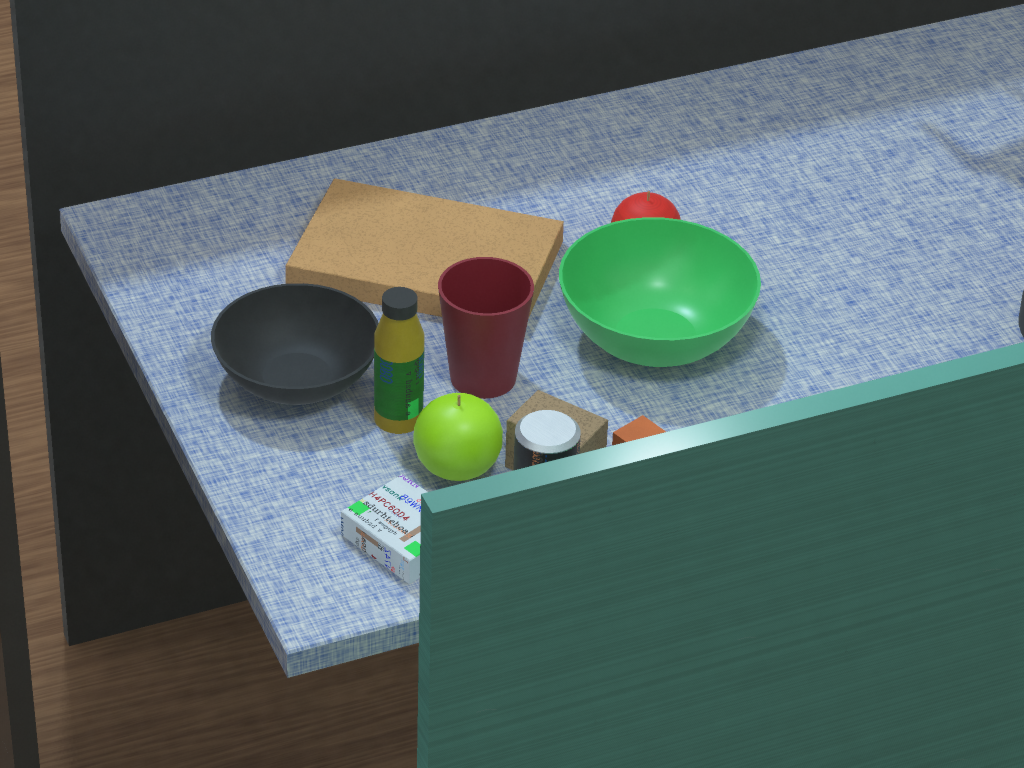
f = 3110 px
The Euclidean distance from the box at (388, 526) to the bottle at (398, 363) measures 0.16 m.
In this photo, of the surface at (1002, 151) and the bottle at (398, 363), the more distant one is the surface at (1002, 151).
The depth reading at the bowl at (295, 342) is 2.78 m.
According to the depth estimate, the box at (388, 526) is 2.56 m from the camera.
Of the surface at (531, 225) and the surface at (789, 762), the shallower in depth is the surface at (789, 762).
